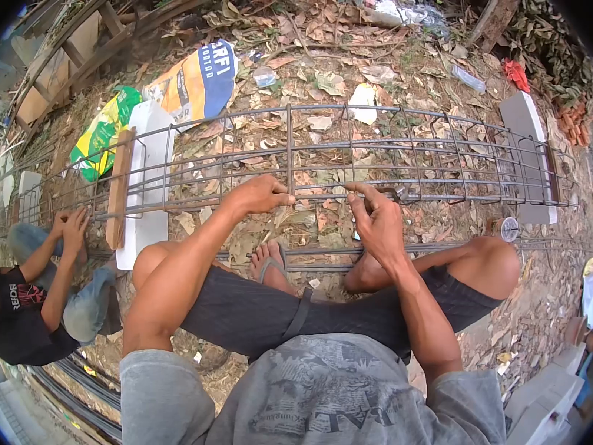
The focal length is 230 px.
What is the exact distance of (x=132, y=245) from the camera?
55.2 cm

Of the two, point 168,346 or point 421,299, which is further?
point 421,299

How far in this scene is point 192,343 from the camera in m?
0.704

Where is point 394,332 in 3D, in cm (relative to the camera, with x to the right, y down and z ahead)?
(21.0, 22.8, 40.7)

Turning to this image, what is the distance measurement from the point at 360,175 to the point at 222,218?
20.52 inches

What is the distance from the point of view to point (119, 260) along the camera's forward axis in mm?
547

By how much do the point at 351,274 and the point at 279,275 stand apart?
215 millimetres

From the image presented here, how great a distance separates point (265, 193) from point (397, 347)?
419mm

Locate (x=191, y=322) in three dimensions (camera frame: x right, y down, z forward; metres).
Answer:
(-0.206, 0.194, 0.379)

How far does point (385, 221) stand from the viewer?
334 mm

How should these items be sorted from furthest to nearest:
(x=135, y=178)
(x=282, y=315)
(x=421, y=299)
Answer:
(x=135, y=178) → (x=282, y=315) → (x=421, y=299)

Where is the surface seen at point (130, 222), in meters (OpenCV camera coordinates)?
(-0.499, -0.008, 0.551)

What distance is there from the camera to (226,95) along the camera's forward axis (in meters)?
0.711

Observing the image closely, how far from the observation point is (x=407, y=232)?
704 mm

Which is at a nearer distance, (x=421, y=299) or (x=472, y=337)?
(x=421, y=299)

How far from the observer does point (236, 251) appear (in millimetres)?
715

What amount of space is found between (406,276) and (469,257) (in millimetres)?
152

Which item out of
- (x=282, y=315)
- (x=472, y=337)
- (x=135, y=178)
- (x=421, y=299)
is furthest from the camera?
(x=472, y=337)

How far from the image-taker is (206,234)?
0.323 metres

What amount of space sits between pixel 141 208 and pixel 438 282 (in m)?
0.774

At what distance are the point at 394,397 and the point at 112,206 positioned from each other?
76.7cm

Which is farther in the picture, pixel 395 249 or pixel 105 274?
pixel 105 274

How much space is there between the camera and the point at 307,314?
458 millimetres
